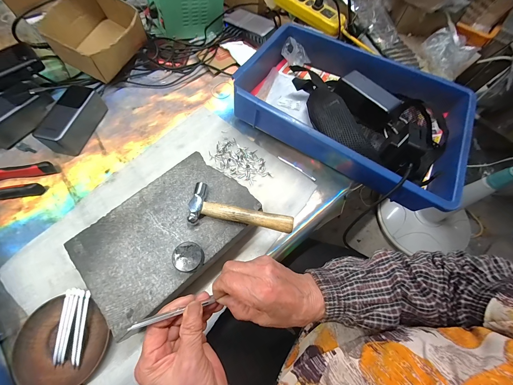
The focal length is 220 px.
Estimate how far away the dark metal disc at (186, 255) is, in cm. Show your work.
Opposite edges: (171, 257), (204, 257)
Real size parallel to the image plane ≈ 4.4 cm
Size in pixels = 204 − 171 = 33 px
Distance from the camera = focal length × real size ÷ size in pixels = 220 × 4.4 ÷ 33 = 29.3 cm
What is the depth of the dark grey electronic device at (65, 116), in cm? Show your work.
Opposite edges: (95, 91), (50, 149)
Real size parallel to the image plane ≈ 14.2 cm
Size in pixels = √((95 − 50)² + (149 − 91)²) = 73 px
Distance from the camera = focal length × real size ÷ size in pixels = 220 × 14.2 ÷ 73 = 42.8 cm
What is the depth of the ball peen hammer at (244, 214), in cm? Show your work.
Opposite edges: (188, 208), (294, 218)
Real size parallel to the image plane ≈ 15.6 cm
Size in pixels = √((294 − 188)² + (218 − 208)²) = 106 px
Distance from the camera = focal length × real size ÷ size in pixels = 220 × 15.6 ÷ 106 = 32.4 cm
